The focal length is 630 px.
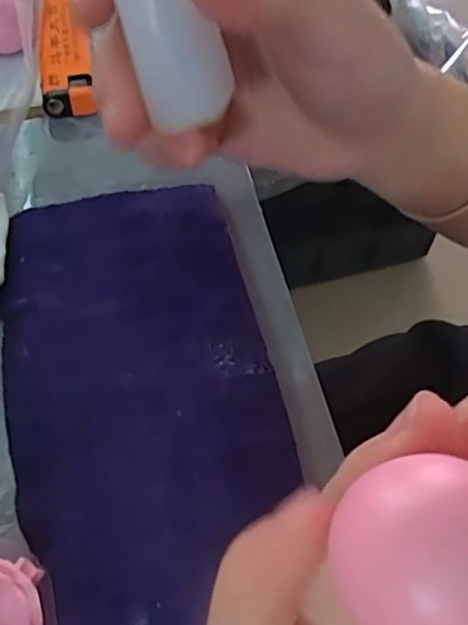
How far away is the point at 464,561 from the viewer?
8.7cm

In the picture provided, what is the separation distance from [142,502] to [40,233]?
11.1cm

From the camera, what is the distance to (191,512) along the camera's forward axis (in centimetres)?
17.7

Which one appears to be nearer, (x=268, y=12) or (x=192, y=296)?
(x=268, y=12)

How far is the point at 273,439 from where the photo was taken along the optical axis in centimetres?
19.2

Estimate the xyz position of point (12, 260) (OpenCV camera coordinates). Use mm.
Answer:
(-81, -19, 224)

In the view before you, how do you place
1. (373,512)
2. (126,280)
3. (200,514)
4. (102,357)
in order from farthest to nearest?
(126,280) → (102,357) → (200,514) → (373,512)

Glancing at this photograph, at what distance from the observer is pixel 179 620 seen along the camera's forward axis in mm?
165

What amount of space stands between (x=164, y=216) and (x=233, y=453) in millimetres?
96

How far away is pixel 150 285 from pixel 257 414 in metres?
0.061

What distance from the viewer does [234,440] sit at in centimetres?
18.9

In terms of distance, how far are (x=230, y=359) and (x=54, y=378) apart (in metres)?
0.056

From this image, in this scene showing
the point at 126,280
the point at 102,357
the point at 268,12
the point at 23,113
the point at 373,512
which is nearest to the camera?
the point at 373,512

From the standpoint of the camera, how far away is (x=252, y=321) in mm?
214

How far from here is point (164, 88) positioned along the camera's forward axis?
0.166 m

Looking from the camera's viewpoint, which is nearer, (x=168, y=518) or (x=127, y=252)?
(x=168, y=518)

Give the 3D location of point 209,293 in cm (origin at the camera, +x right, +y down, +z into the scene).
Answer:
(-0.9, -0.7, 21.9)

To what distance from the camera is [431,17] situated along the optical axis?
104.4cm

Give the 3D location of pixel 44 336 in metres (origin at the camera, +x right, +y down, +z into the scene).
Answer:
(-0.063, 0.008, 0.203)

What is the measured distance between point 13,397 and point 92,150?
12.4 cm

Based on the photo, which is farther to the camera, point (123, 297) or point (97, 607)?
point (123, 297)

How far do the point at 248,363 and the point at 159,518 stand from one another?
0.185 ft

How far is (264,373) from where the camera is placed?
204mm
